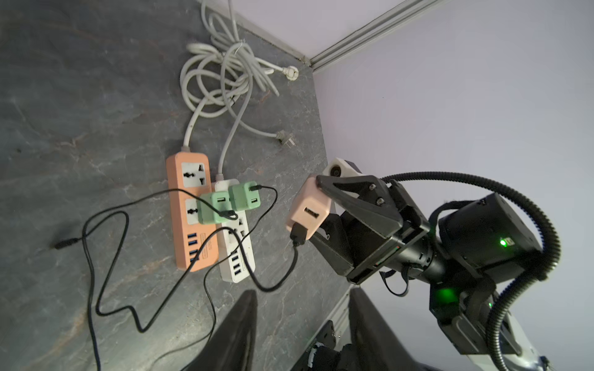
Q: Give the lateral move that would center the gripper on the white power strip located at (238, 263).
Options: left: 10.2 centimeters | right: 10.2 centimeters
A: left: 10.2 centimeters
Q: The pink wall charger located at (307, 210) or the orange power strip located at (189, 209) — which is the hand nearer to?
Options: the orange power strip | the pink wall charger
A: the pink wall charger
Q: Along the tool's pointing axis, how far past the tip is the white power strip located at (238, 263)?
Options: 27.0 centimeters | 19.2 centimeters
A: 19.2 centimeters
